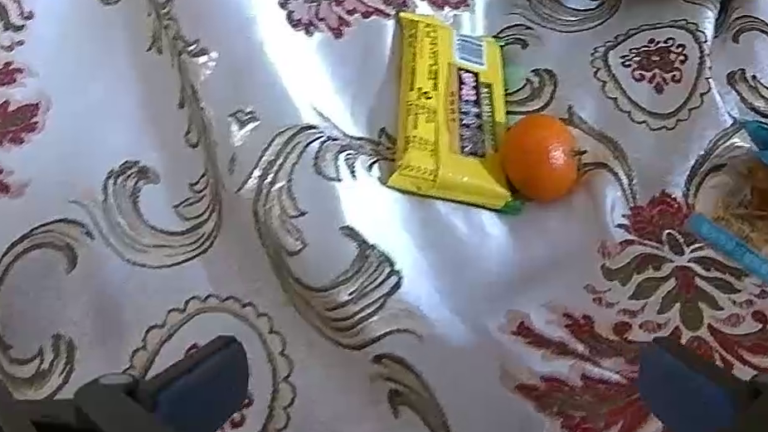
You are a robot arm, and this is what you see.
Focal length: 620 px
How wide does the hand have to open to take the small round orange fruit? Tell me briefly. 32 millimeters, roughly.
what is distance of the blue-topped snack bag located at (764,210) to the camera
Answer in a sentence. I'd estimate 248 millimeters.
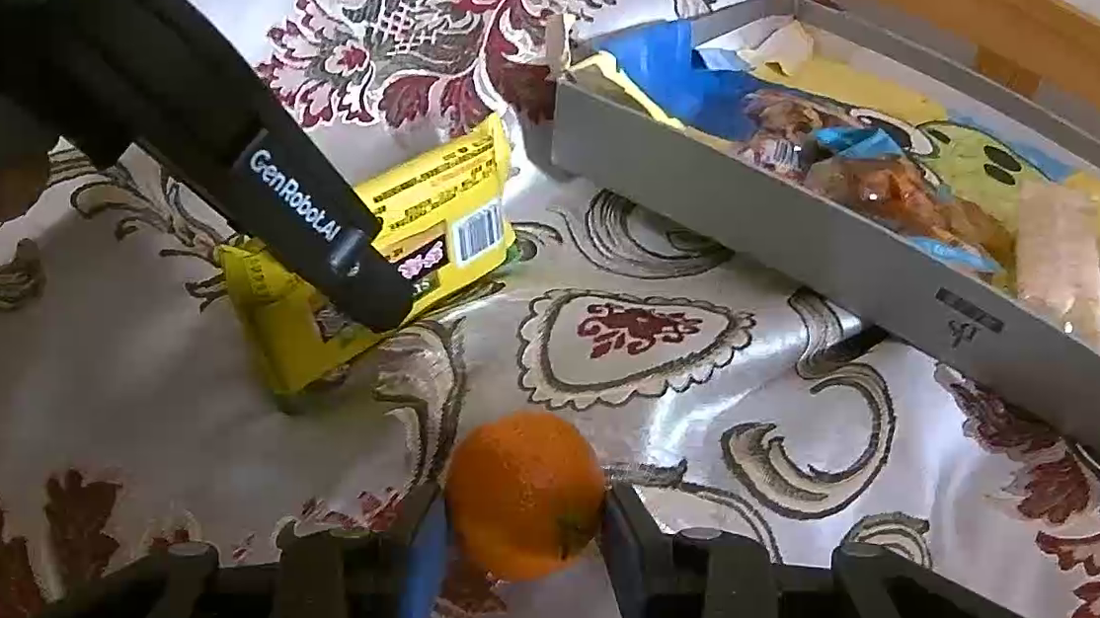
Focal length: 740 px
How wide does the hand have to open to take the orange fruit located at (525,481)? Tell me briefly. 31 millimeters, roughly.
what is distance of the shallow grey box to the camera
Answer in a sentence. I'd estimate 224 millimeters.
